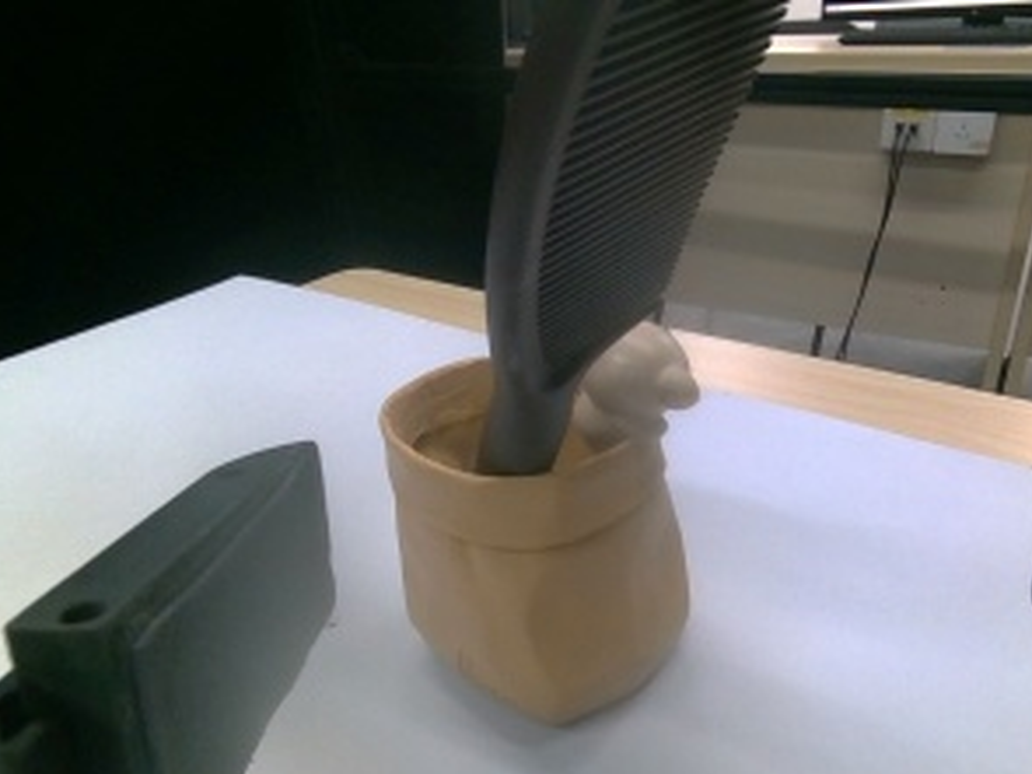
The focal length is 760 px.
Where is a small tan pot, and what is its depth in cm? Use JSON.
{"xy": [540, 555], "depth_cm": 18.0}
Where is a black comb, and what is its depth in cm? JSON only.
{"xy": [638, 64], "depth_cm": 10.1}
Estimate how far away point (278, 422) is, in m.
0.364
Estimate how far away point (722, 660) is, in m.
0.224
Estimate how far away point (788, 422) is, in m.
0.342
